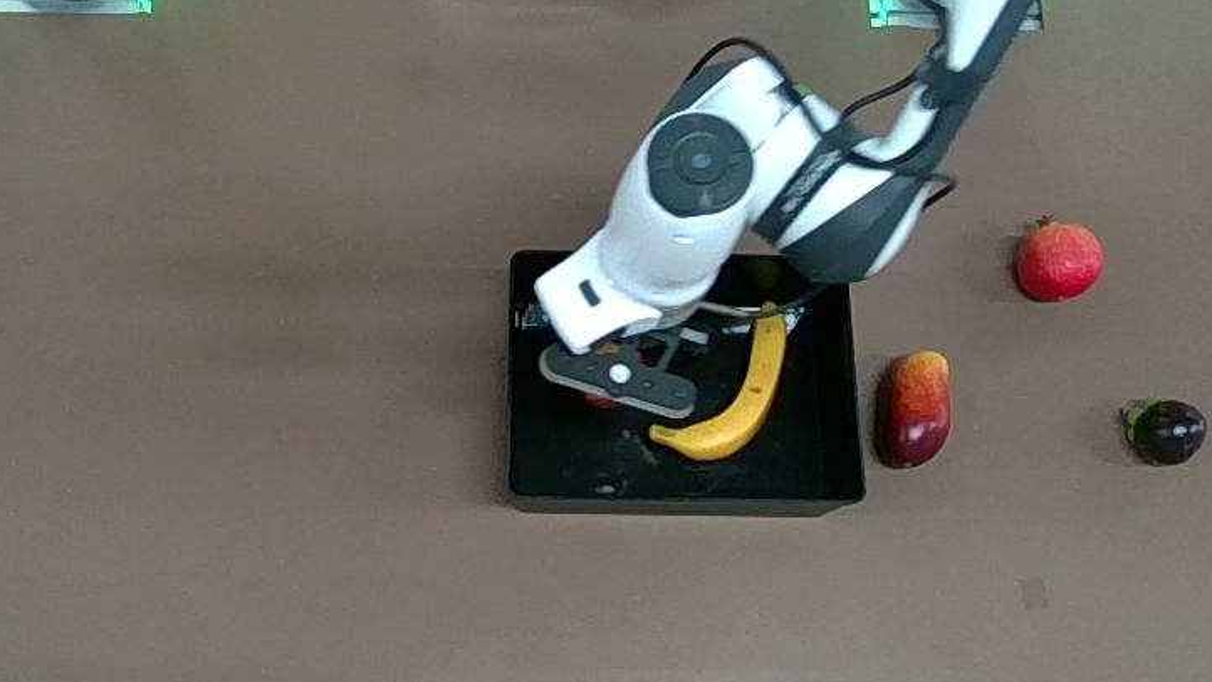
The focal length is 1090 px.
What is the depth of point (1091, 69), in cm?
123.2
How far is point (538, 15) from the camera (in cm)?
124.6
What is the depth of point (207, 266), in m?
1.158
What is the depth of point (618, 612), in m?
1.041
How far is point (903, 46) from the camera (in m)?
1.234
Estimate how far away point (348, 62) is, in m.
1.238
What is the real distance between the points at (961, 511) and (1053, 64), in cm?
53.9
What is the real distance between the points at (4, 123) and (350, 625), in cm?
68.4
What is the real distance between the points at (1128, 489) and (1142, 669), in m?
0.173
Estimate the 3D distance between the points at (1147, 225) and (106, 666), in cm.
115.4
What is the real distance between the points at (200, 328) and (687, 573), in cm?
55.4
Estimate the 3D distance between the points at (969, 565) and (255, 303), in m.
0.759
